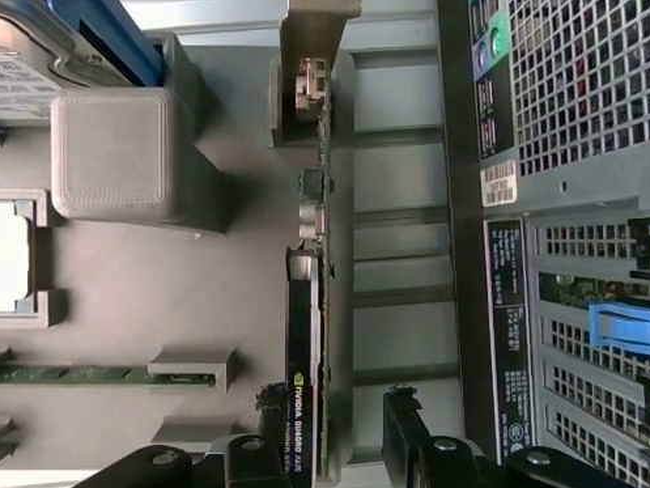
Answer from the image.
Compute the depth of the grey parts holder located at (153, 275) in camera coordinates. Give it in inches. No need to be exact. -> 10 in
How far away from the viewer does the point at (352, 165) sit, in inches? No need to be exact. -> 10 in
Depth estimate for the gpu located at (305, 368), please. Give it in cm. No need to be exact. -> 18 cm
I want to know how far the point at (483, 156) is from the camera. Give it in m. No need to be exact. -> 0.24 m
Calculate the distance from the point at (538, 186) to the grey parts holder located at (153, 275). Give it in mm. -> 176 mm
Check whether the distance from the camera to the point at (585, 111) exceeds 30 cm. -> no
